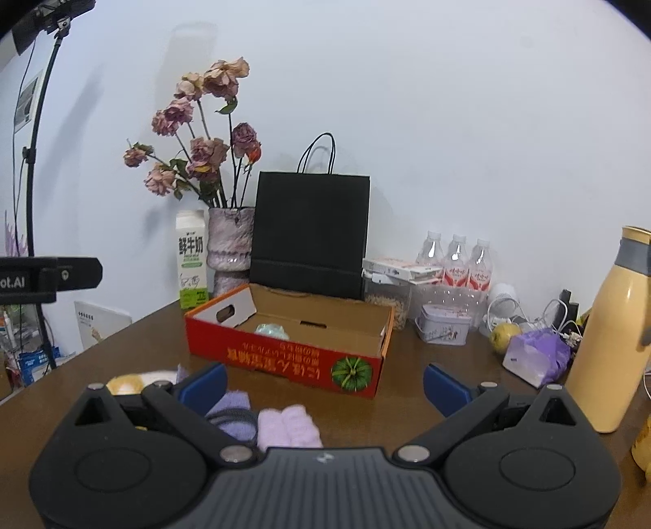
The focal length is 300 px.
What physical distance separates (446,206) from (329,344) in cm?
42.2

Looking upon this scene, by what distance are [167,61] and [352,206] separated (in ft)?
2.723

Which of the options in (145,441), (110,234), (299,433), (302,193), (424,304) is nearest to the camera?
(145,441)

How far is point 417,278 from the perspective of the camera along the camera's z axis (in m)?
0.574

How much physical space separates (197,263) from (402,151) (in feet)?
1.811

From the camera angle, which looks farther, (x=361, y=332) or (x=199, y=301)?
(x=199, y=301)

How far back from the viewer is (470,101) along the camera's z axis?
56.7cm

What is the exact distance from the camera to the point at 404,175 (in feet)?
2.167

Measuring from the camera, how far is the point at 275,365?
438 millimetres

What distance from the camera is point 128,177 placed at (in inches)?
31.81

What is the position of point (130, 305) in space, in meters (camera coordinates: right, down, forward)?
(-0.713, 0.042, 0.940)

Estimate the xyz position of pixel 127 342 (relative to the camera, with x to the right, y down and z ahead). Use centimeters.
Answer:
(-38.1, 9.3, 48.6)

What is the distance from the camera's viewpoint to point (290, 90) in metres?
0.650

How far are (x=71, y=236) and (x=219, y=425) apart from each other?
1.205 metres

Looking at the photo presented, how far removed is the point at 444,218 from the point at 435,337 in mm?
282

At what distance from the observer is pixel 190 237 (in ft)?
2.104

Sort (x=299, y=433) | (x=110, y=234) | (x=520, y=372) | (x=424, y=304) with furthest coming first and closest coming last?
(x=110, y=234), (x=424, y=304), (x=520, y=372), (x=299, y=433)

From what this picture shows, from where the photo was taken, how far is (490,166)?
0.606m

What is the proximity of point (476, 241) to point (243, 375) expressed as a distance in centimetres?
59.5

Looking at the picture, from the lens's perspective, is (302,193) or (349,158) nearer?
(302,193)

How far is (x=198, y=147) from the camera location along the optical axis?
514 millimetres

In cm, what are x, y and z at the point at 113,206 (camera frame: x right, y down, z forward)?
(-75.7, -31.3, 84.9)

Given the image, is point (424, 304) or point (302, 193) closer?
point (302, 193)
